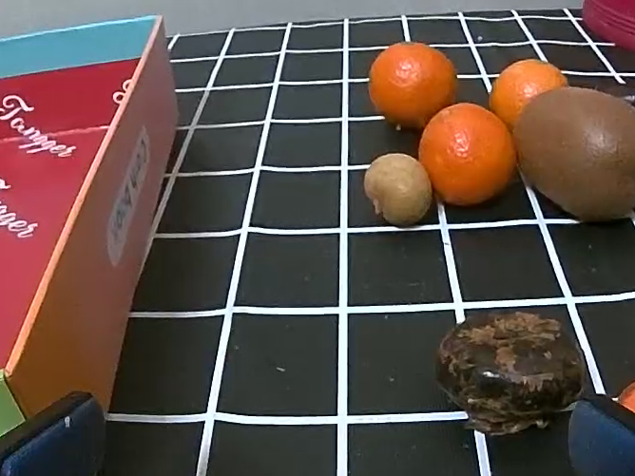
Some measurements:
- Locate the dark wrinkled fruit and estimate the distance from the camera (cm).
= (509,371), 17.7 centimetres
- What's the distance from my viewpoint to the brown kiwi (cm)? Number only.
= 25.4
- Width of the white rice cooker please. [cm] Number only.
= not in view
